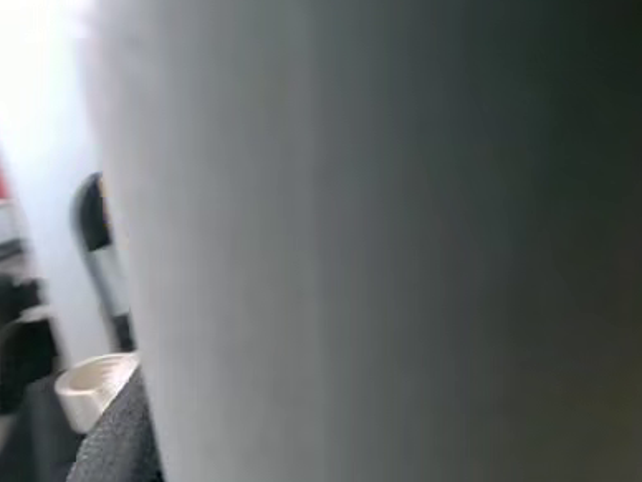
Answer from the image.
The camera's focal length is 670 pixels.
How far does point <361, 81> lie from the point of view of this shot? Reply in plain English. Answer: The distance from the camera to point <361, 81> comes out to 4.2 centimetres.
how far away is point <361, 290> from the camera in this shot
Reply in plain English. Answer: From the lens, point <361, 290> is about 4.8 centimetres away.
Give me the depth of the leg at <414, 207>. Reply in plain English. Answer: The depth at the leg at <414, 207> is 4.5 centimetres.
Of point <139, 466> and point <247, 40>, which lies nearer to the camera? Reply in plain English. Answer: Checking point <139, 466> against point <247, 40>, the one with less depth is point <247, 40>.
At what distance from the camera does point <502, 5> appear? Reply in plain English. Answer: The range from the camera to point <502, 5> is 3.9 centimetres.
